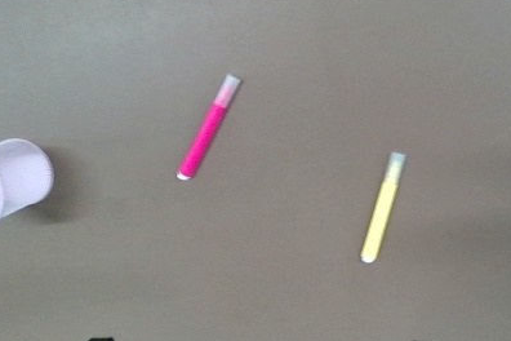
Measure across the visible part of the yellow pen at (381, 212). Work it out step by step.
Real size ≈ 13.6 cm
Edge pixels: (366, 263), (399, 152)
Size in pixels = √((399 - 366)² + (263 - 152)²) = 116 px
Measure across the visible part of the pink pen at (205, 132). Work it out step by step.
Real size ≈ 13.6 cm
Edge pixels: (182, 180), (234, 76)
Size in pixels = √((234 - 182)² + (180 - 76)²) = 116 px
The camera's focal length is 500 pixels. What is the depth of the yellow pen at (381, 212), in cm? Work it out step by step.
Depth = focal length · real size / size in pixels = 500 · 13.6 / 116 = 58.6 cm
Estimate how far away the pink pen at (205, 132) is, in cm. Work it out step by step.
Depth = focal length · real size / size in pixels = 500 · 13.6 / 116 = 58.6 cm
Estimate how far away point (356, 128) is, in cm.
56.6
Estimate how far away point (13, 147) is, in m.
0.56
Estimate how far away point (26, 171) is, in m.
0.55
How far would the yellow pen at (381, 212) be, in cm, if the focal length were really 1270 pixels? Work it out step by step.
Depth = focal length · real size / size in pixels = 1270 · 13.6 / 116 = 148.9 cm
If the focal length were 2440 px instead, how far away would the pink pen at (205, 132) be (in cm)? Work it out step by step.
Depth = focal length · real size / size in pixels = 2440 · 13.6 / 116 = 286.1 cm
